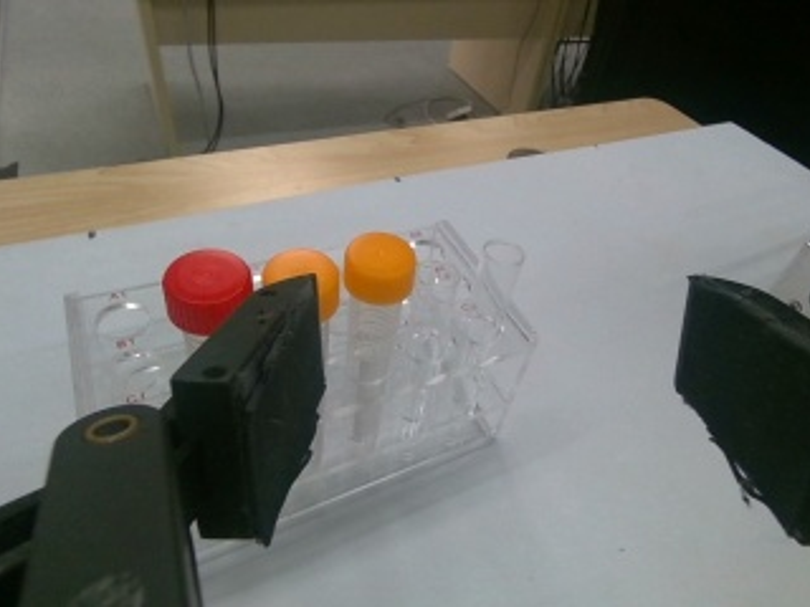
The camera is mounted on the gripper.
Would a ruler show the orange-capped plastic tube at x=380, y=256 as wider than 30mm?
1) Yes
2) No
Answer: 2)
